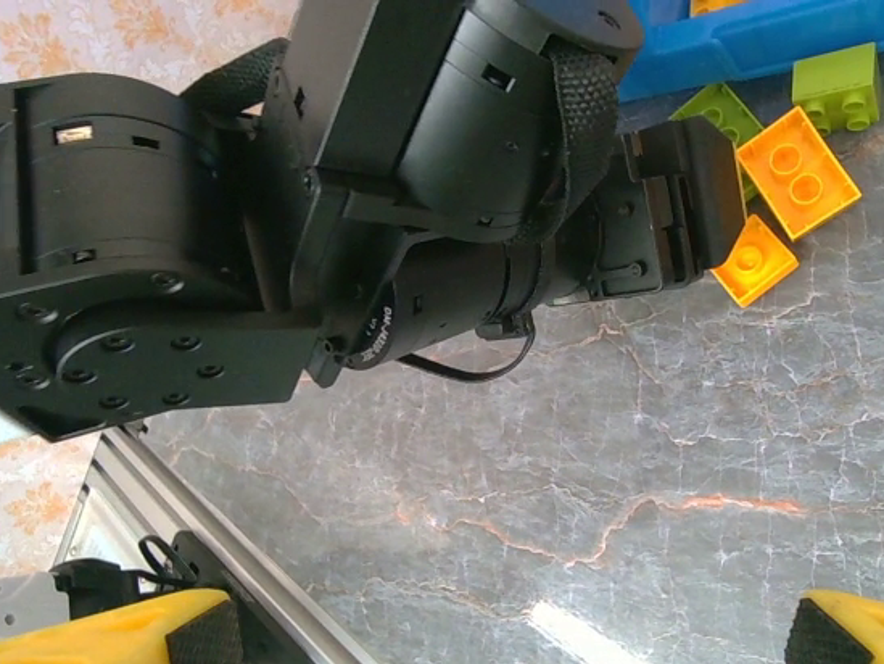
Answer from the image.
<question>With the gripper at the image centre, which of its sides is more likely to bump the long green lego at (834, 84), left or right?
A) left
B) right</question>
<answer>B</answer>
<question>Turned upside down, would this picture show the orange lego at (796, 170) on the gripper's left?
A) no
B) yes</question>
<answer>B</answer>
